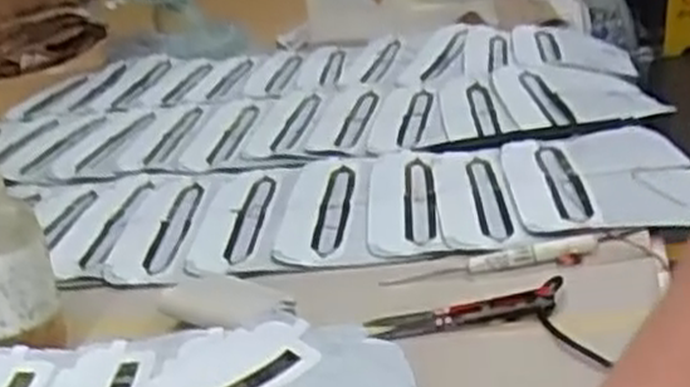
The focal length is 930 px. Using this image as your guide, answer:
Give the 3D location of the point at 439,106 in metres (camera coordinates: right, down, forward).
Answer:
(0.087, -0.081, 0.861)

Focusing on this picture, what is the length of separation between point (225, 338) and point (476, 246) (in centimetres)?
17.9

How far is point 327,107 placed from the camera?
0.881m

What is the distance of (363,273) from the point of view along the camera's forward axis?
0.584 meters

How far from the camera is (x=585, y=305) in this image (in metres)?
0.509

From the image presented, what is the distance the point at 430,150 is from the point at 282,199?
0.458ft

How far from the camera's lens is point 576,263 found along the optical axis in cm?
55.0

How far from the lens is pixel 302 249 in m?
0.605

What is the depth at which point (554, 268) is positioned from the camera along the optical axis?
21.45 inches

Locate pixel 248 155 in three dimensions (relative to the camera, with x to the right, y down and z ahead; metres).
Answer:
(-0.084, -0.033, 0.798)

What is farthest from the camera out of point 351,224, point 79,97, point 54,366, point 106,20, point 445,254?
point 106,20

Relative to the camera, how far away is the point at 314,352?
46.9cm

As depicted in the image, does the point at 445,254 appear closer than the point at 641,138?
Yes

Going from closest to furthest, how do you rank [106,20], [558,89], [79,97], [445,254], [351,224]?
[445,254] → [351,224] → [558,89] → [79,97] → [106,20]

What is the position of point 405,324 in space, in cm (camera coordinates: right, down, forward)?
(3.3, 7.2, 51.2)

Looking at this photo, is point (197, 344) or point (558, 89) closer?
point (197, 344)

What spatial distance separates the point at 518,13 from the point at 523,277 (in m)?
0.720

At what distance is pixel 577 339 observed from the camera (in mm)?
480

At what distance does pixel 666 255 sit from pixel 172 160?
0.421 m

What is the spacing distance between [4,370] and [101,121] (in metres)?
0.493

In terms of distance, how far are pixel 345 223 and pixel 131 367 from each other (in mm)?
216

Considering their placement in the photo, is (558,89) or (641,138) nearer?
(641,138)

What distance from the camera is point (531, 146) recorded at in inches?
28.96
